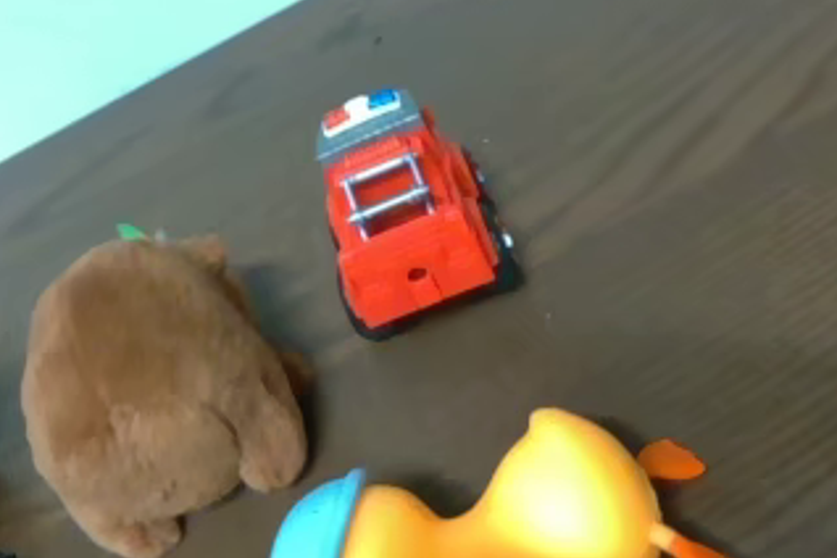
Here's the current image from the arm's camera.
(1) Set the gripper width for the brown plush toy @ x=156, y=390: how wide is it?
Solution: around 0.080 meters
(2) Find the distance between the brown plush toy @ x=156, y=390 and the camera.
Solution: around 0.261 meters
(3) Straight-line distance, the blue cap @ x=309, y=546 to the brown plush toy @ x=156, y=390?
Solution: around 0.077 meters
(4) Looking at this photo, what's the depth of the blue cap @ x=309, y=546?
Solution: around 0.217 meters
